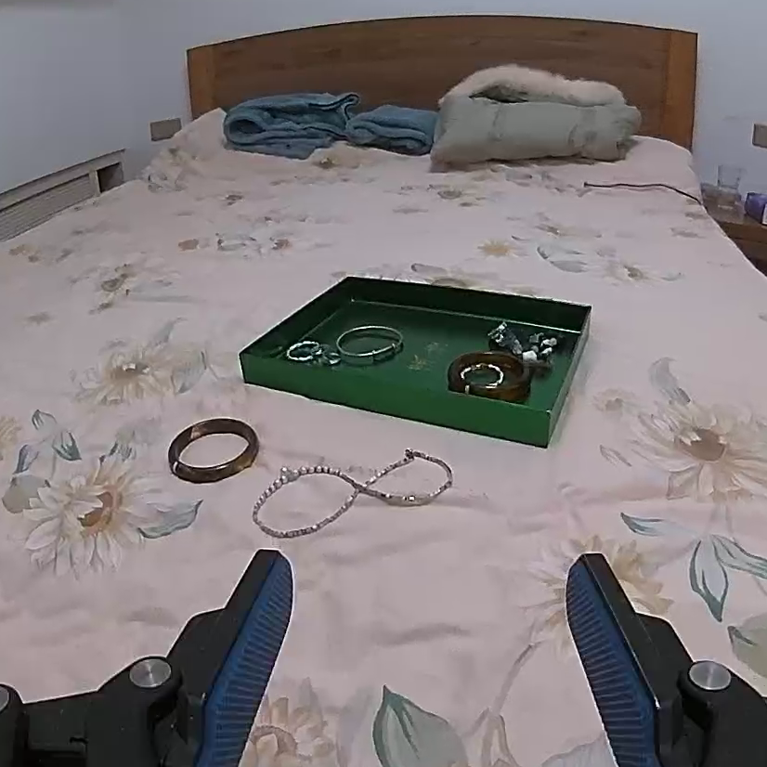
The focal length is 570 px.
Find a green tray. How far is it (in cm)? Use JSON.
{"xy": [444, 321], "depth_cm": 64.6}
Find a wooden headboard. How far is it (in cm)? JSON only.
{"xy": [408, 61], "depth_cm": 170.1}
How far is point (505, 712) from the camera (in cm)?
26.0
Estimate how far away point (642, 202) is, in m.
1.199
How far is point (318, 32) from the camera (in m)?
1.693
